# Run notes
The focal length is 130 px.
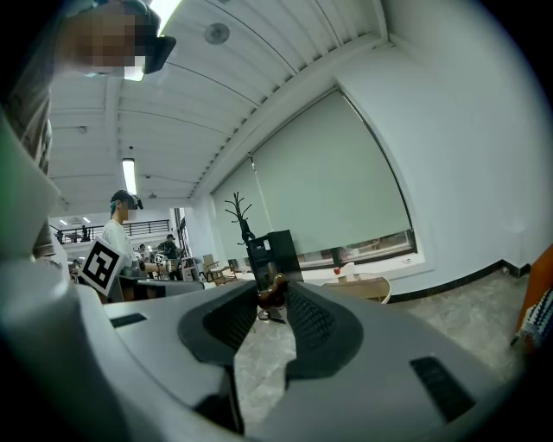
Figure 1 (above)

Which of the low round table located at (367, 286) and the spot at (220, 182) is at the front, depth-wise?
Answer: The low round table located at (367, 286)
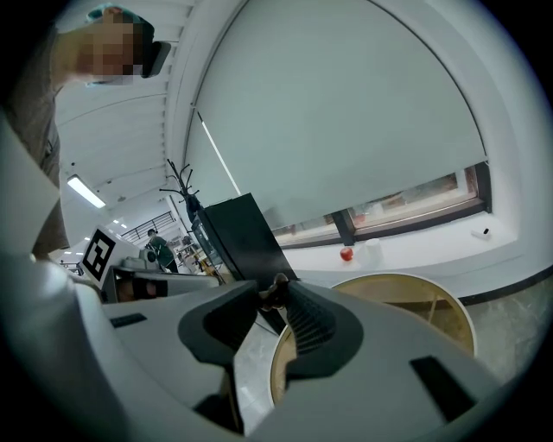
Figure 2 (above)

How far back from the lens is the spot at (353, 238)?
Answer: 0.82 metres
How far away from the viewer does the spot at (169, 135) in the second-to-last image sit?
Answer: 1.55 metres
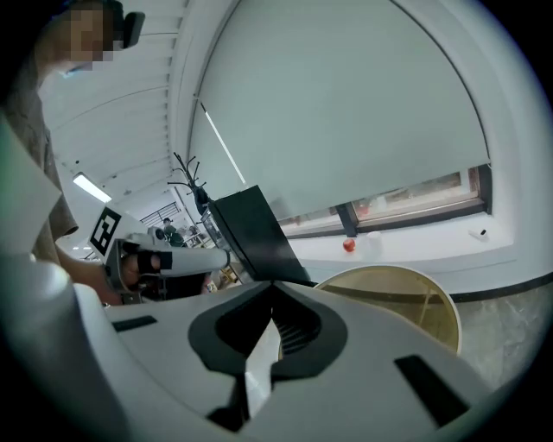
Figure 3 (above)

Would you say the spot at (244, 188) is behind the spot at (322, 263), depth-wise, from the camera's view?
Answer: Yes
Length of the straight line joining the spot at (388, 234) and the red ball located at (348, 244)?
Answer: 0.27 metres
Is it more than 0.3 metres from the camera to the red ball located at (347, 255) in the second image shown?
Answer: Yes
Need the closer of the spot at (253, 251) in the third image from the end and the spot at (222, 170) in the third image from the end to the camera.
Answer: The spot at (253, 251) in the third image from the end
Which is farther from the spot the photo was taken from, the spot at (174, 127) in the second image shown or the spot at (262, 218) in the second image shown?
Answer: The spot at (174, 127) in the second image shown
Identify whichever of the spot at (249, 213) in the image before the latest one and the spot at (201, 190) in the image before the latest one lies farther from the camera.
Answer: The spot at (201, 190) in the image before the latest one
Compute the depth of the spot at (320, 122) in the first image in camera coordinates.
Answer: 1.43 metres
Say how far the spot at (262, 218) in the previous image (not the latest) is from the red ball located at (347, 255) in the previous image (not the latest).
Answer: 0.60 metres
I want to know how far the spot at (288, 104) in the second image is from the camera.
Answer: 0.64 metres
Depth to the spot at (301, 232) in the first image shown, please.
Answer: 1.75 metres
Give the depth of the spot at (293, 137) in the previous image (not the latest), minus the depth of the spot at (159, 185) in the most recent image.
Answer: -2.20 metres
